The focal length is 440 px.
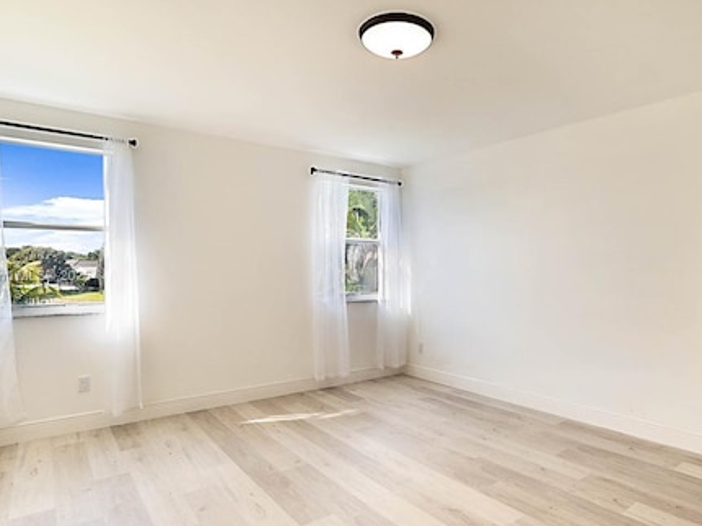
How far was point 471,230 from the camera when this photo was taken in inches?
173

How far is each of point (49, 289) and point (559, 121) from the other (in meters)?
4.14

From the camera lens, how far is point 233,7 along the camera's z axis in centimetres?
213

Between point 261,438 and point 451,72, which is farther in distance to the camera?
point 261,438

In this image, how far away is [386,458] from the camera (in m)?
2.88

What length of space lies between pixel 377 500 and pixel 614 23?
2712 mm

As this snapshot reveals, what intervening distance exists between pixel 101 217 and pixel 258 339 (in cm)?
164

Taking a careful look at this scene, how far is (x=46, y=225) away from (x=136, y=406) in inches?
59.8

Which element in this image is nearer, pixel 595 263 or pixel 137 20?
pixel 137 20

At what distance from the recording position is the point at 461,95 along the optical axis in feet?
9.84

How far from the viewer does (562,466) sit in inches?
102

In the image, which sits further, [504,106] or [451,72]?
[504,106]

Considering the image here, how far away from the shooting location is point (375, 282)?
16.8ft

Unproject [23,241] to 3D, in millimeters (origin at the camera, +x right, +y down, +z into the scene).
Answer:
(-2327, -143, 3517)

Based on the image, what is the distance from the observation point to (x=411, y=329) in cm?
519

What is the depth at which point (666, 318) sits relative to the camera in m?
2.87

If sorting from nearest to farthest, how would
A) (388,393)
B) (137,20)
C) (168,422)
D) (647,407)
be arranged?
(137,20) → (647,407) → (168,422) → (388,393)

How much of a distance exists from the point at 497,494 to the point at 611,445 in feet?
3.85

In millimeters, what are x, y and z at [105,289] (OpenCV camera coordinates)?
(-1887, 213, 3714)

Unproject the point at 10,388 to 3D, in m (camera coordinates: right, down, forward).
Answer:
(-2.31, 0.87, 3.34)

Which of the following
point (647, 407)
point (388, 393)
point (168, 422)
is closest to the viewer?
point (647, 407)

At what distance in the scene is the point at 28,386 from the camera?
3460 mm

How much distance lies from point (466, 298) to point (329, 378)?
1677 mm
